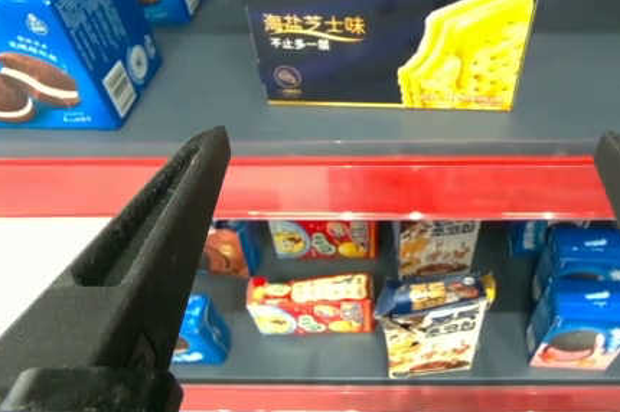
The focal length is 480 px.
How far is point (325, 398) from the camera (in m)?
0.604
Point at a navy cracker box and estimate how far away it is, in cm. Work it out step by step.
Position in the image: (392, 5)
Edges: (246, 10), (532, 18)
Span in pixels = sqrt((532 - 246)^2 + (18 - 10)^2) = 286 px
True span ≈ 16.3 cm
Distance from the camera = focal length * true span / span in pixels = 480 * 16.3 / 286 = 27.4 cm
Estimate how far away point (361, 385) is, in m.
0.604
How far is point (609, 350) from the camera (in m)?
0.559
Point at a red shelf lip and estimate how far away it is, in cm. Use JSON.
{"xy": [312, 187], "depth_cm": 30.2}
